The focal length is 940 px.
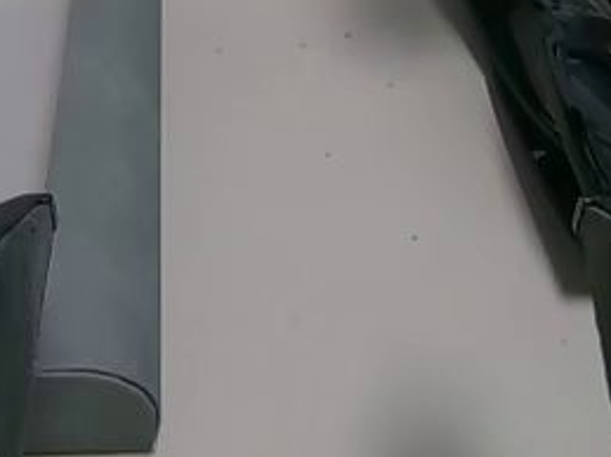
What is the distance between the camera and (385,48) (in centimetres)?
25.4

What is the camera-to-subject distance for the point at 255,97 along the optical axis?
23.5cm

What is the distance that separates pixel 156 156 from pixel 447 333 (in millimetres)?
72

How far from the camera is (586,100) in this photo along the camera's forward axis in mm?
216

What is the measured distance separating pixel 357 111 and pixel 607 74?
2.39 inches

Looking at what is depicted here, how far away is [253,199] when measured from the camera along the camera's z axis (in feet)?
0.688

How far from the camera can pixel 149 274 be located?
17.3 centimetres

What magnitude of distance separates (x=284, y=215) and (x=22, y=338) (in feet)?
0.338

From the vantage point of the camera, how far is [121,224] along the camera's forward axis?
0.573 ft

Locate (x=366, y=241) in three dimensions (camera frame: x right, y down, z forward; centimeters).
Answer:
(1.3, 0.2, 20.3)

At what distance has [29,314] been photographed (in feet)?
0.369

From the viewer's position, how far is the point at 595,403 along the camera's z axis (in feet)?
0.580

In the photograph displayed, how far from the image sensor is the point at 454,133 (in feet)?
0.752

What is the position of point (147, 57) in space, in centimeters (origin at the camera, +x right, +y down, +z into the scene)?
(-3.7, -4.1, 21.4)

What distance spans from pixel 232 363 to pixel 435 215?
0.060m

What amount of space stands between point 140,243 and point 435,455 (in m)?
0.066

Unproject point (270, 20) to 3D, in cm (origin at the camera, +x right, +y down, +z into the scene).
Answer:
(-1.0, -6.0, 26.0)
